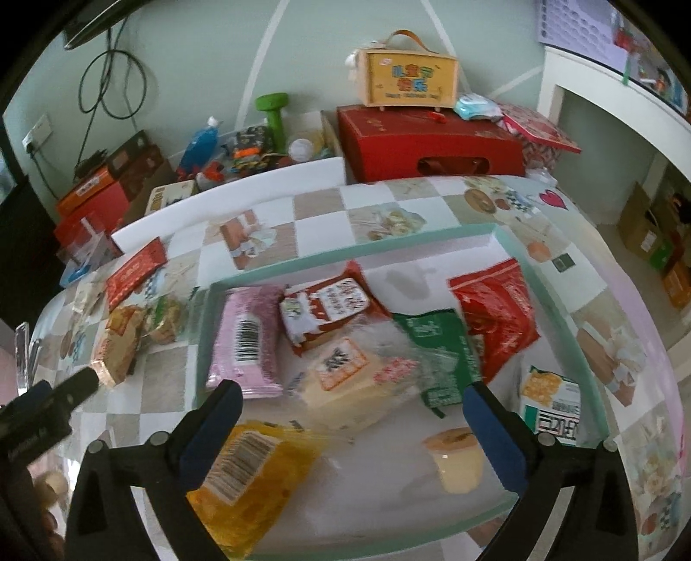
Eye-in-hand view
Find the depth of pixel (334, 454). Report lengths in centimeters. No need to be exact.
Maybe 16 centimeters.

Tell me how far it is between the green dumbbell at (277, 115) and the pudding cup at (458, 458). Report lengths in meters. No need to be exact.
roughly 0.62 meters

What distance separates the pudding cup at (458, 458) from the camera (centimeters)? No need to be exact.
Close to 12 centimeters.

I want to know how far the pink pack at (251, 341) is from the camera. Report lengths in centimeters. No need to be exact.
It's roughly 17 centimeters from the lens.

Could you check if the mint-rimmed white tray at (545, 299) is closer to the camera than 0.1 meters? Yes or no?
no

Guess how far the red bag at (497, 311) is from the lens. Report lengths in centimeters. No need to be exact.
It's about 16 centimeters away.

